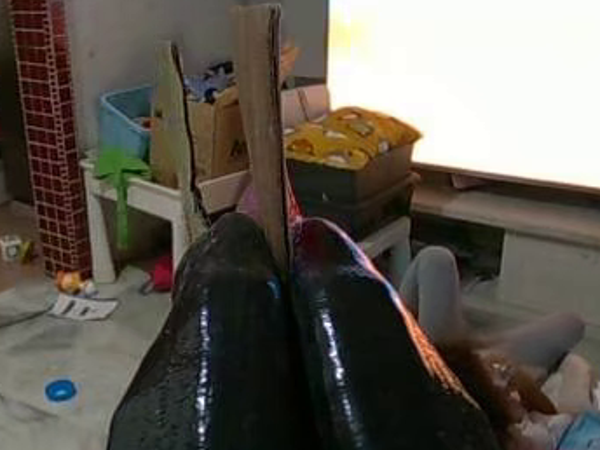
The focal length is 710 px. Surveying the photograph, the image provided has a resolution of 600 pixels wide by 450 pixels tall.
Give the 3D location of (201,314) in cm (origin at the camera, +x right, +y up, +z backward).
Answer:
(-1.0, -0.9, -6.8)

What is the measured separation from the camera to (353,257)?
0.270ft

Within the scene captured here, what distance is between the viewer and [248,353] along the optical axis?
0.07 m

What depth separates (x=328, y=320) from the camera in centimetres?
6.9

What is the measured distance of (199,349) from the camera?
6.4 centimetres

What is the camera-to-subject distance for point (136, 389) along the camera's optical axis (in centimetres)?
6.3

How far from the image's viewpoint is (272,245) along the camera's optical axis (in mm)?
85

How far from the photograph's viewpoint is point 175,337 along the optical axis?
6.6cm

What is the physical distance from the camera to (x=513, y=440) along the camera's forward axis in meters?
1.00

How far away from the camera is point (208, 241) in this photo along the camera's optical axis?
8.3cm
